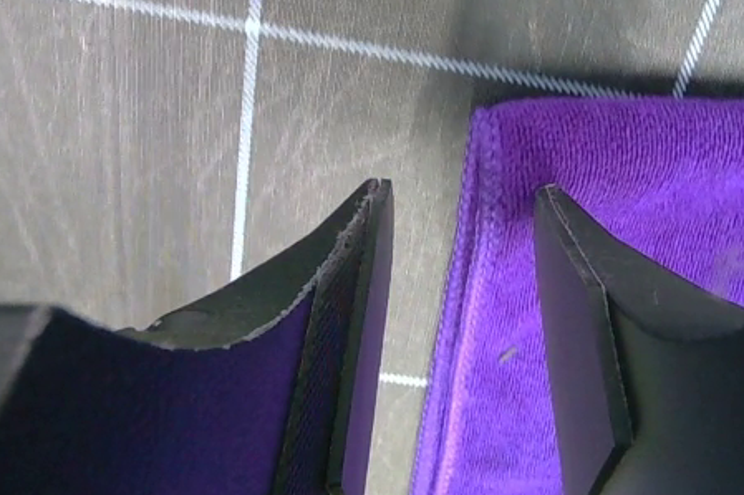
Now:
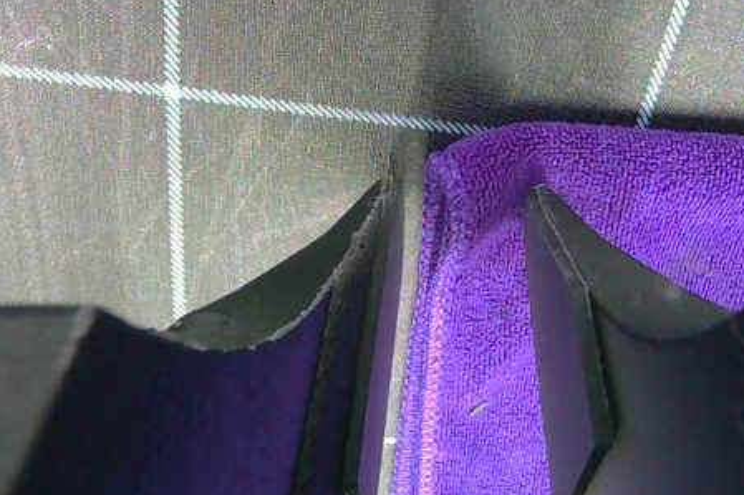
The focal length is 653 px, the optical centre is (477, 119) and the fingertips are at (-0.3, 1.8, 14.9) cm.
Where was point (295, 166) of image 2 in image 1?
[359, 104]
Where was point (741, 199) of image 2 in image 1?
out of view
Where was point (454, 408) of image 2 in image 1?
[486, 353]
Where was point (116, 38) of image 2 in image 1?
out of view
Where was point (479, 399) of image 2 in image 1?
[510, 344]
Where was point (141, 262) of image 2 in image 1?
[208, 191]
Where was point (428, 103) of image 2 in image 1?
[487, 50]
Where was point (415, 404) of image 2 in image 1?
[447, 349]
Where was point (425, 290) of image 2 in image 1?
[463, 234]
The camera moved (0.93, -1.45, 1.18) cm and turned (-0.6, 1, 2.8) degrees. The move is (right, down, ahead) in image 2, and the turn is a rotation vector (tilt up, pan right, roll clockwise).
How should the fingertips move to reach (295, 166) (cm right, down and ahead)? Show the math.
In image 1: (359, 104)
Lens distortion: small
With the camera's turn undone = (359, 104) rotated by (0.6, -1, -2.8) degrees = (346, 103)
Parallax in y = 103 − 166 = -63 px
Pixels from centre = 103 − 119 = -16 px
Depth = (focal length × move down − pixels from centre × move ahead) ÷ parallax = (653 × (-1.45) − (-16) × 1.18) ÷ (-63) = (-946.85 − (-18.88)) ÷ (-63) = -927.97 ÷ (-63) = 14.7 cm
Right of the camera = (x − centre x) × depth ÷ focal length = (295 − 477) × 14.7 ÷ 653 = -4.1 cm
Down from the camera = (y − centre y) × depth ÷ focal length = (166 − 119) × 14.7 ÷ 653 = 1.1 cm
Offset = (right, down, depth) − fingertips = (-4.1, 1.1, 14.7) − (-0.3, 1.8, 14.9) = (-3.8, -0.7, -0.2) cm
Between the fingers? maybe
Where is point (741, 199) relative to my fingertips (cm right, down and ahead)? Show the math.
In image 1: out of view, so can't triangulate
Estimated depth ≈ 14.9 cm
Right of the camera = (x − centre x) × depth ÷ focal length = (741 − 477) × 14.9 ÷ 653 = 6.0 cm
Down from the camera = (y − centre y) × depth ÷ focal length = (199 − 119) × 14.9 ÷ 653 = 1.8 cm
Offset = (right, down, depth) − fingertips = (6.0, 1.8, 14.9) − (-0.3, 1.8, 14.9) = (6.3, 0.0, 0.0) cm
Between the fingers? no
